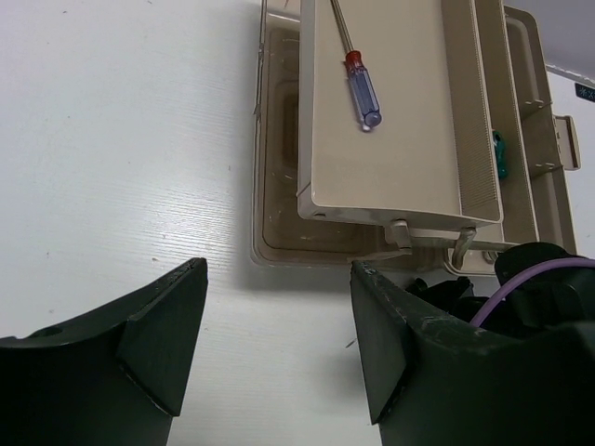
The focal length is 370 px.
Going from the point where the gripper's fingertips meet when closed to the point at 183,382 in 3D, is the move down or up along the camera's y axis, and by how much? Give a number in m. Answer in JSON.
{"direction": "down", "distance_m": 0.035}

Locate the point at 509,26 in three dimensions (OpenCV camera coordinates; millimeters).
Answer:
(346, -315, 568)

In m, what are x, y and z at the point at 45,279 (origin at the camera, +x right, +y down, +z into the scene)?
(-0.276, 0.059, 0.407)

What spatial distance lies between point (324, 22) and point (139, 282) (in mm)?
346

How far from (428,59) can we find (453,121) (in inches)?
2.76

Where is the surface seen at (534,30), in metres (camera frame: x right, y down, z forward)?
(0.378, -0.305, 0.560)

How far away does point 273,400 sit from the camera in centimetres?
44.4

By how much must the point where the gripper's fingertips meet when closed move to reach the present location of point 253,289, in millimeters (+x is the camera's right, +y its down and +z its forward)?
(-42, 64, 317)

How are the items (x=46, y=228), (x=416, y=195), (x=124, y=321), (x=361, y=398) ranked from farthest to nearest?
(x=361, y=398) → (x=46, y=228) → (x=416, y=195) → (x=124, y=321)

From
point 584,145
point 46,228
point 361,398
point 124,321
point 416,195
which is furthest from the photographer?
point 584,145

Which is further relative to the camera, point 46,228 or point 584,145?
point 584,145

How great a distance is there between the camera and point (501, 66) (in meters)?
0.445

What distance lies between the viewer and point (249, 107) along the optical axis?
523 mm

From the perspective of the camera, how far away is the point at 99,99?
46.8cm

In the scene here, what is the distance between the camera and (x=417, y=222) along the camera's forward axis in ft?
1.009

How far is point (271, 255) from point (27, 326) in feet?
0.925

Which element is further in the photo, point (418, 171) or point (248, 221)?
point (248, 221)

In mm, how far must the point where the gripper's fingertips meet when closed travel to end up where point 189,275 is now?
38

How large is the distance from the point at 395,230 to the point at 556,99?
0.644 metres

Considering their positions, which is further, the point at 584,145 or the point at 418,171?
the point at 584,145

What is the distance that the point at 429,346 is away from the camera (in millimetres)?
66

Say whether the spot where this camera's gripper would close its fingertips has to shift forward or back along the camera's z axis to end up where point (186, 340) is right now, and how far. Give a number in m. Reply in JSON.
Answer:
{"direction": "back", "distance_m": 0.027}

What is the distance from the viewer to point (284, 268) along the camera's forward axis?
48.3cm

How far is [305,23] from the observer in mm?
325

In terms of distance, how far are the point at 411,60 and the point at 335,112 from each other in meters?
0.112

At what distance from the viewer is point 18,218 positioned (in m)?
0.413

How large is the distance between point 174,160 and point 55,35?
8.82 inches
